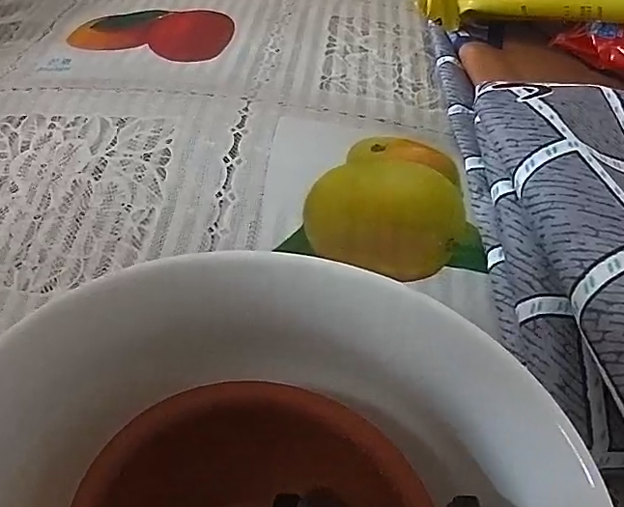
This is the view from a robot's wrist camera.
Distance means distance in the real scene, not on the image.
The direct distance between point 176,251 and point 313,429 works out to 10 centimetres.
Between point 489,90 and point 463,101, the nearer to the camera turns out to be point 489,90.
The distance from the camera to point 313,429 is 11 centimetres.
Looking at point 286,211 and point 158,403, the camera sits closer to point 158,403.
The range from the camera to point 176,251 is 19 centimetres.
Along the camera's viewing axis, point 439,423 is 11 centimetres out.
